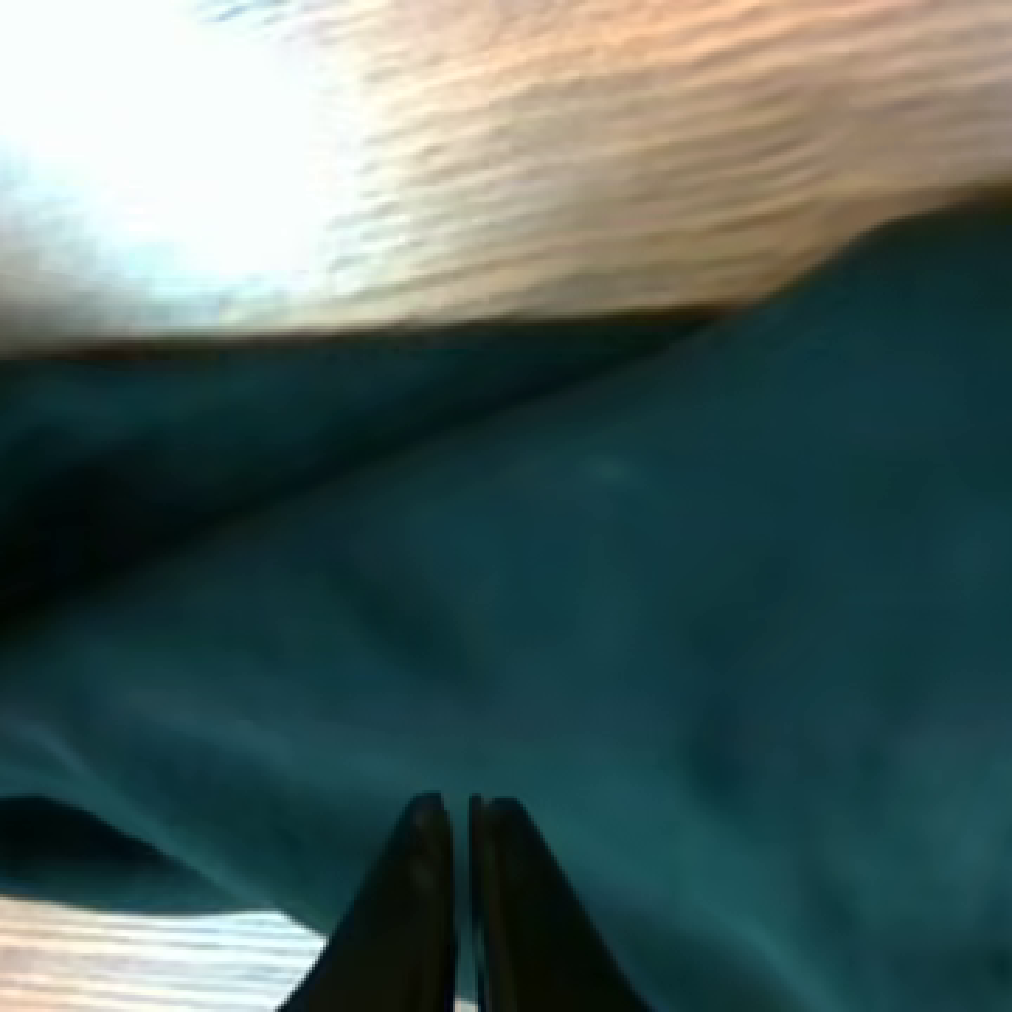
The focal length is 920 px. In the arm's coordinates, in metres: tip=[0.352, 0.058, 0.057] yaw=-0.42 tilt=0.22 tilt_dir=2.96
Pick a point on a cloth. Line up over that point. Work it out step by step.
Cloth: at (718, 563)
Going straight down, the gripper lands at: (559, 563)
Error right in the picture ≈ 0.024 m
Error up in the picture ≈ 0.003 m
Picture right, in the arm's axes = (cos(yaw), sin(yaw)) = (cos(-0.42), sin(-0.42)) = (0.913, -0.408)
Picture up, in the arm's axes = (-sin(yaw), cos(yaw)) = (0.408, 0.913)
Move = error right × picture right + error up × picture up = 0.024 × (0.913, -0.408) + 0.003 × (0.408, 0.913) = (0.023, -0.007) m
Goal = tip + move = (0.352, 0.058) + (0.023, -0.007) = (0.375, 0.051) m
Length of the move = √(0.023² + (-0.007)²) = 0.024 m
Lined up before the move (within 0.02 m)? 0.024 ≥ 0.02, so no
